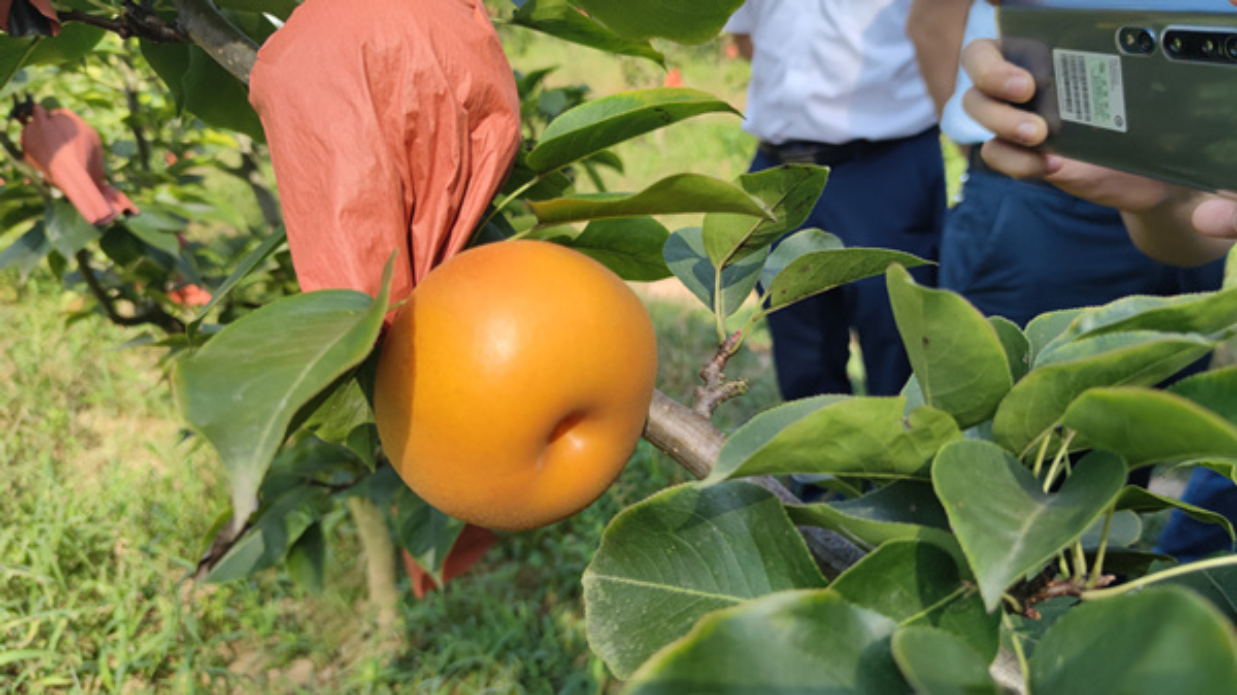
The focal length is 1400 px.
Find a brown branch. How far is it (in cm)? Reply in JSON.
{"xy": [699, 465], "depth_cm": 48.6}
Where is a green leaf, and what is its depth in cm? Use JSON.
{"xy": [273, 376], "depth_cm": 43.4}
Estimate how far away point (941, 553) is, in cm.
43.2
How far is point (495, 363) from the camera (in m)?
0.460
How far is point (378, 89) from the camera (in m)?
0.489
